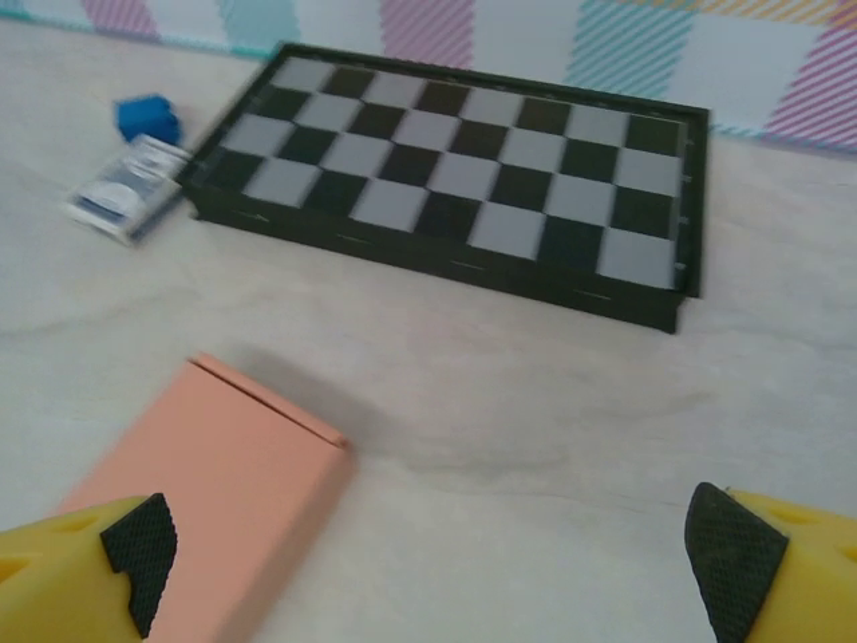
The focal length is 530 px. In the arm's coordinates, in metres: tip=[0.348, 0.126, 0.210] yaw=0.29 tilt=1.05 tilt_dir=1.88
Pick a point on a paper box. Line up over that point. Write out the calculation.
Paper box: at (201, 496)
Spot straight below the gripper: (446, 616)
Error right in the image ≈ -0.114 m
Error up in the image ≈ 0.048 m
Image right, in the arm's axes = (cos(yaw), sin(yaw)) = (cos(0.29), sin(0.29)) = (0.958, 0.286)
Image up, in the arm's axes = (-sin(yaw), cos(yaw)) = (-0.286, 0.958)
Move = error right × image right + error up × image up = -0.114 × (0.958, 0.286) + 0.048 × (-0.286, 0.958) = (-0.123, 0.013) m
Target = tip + move = (0.348, 0.126) + (-0.123, 0.013) = (0.225, 0.139) m
Distance to move = √((-0.123)² + 0.013²) = 0.124 m
Already lined up (within 0.02 m)? 0.124 ≥ 0.02, so no
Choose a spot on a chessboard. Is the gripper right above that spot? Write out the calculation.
Chessboard: at (455, 174)
Spot straight below the gripper: (446, 616)
Error right in the image ≈ 0.016 m
Error up in the image ≈ 0.263 m
Image right, in the arm's axes = (cos(yaw), sin(yaw)) = (cos(0.29), sin(0.29)) = (0.958, 0.286)
Image up, in the arm's axes = (-sin(yaw), cos(yaw)) = (-0.286, 0.958)
Move = error right × image right + error up × image up = 0.016 × (0.958, 0.286) + 0.263 × (-0.286, 0.958) = (-0.060, 0.257) m
Target = tip + move = (0.348, 0.126) + (-0.060, 0.257) = (0.288, 0.383) m
Distance to move = √((-0.060)² + 0.257²) = 0.264 m
Lined up (within 0.02 m)? 0.264 ≥ 0.02, so no
